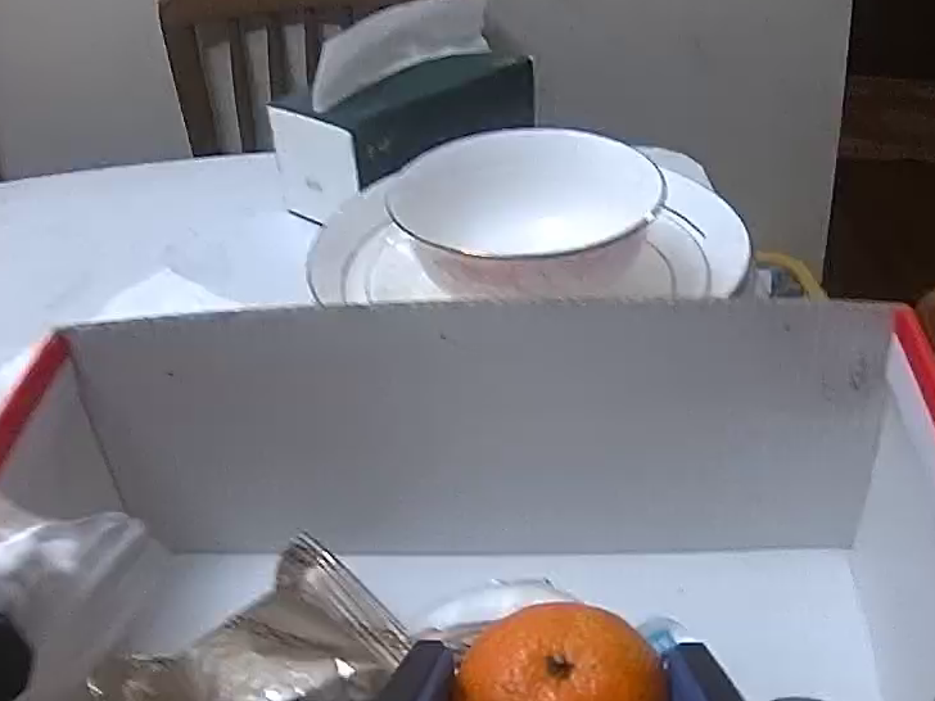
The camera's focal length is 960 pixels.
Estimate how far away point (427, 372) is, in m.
0.302
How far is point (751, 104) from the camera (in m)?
1.283
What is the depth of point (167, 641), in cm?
32.1
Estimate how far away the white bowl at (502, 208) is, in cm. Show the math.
Actual size ≈ 11.2 cm
Opposite edges: (389, 212), (660, 208)
Apparent size = √((660 − 389)² + (212 − 208)²) = 271 px
Distance = focal length × actual size ÷ apparent size = 960 × 11.2 ÷ 271 = 39.7 cm
